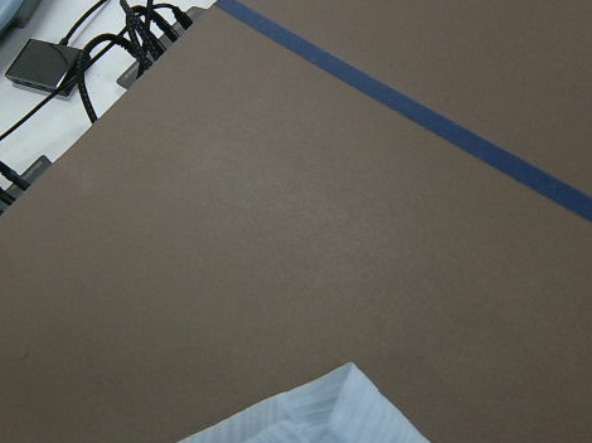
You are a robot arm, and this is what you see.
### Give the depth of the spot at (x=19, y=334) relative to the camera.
About 11.4 inches

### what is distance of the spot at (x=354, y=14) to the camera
About 12.8 inches

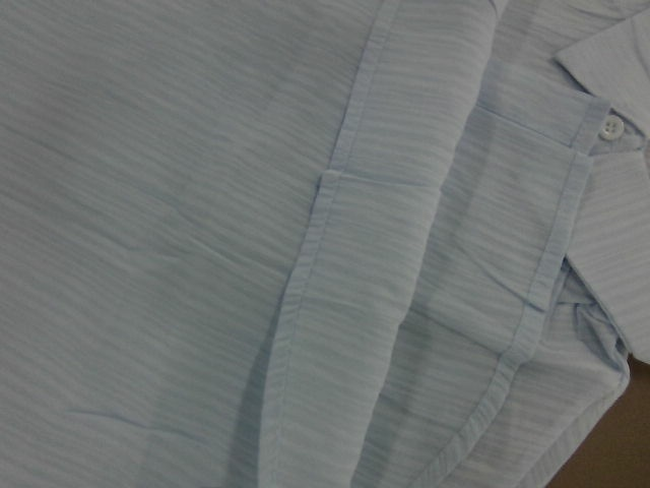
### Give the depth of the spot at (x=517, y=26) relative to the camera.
About 9.3 inches

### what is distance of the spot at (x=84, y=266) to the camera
About 8.0 inches

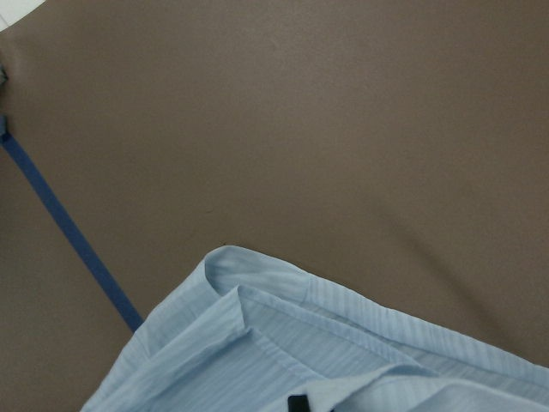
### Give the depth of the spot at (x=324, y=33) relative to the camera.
About 9.2 inches

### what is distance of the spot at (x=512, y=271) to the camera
About 7.9 inches

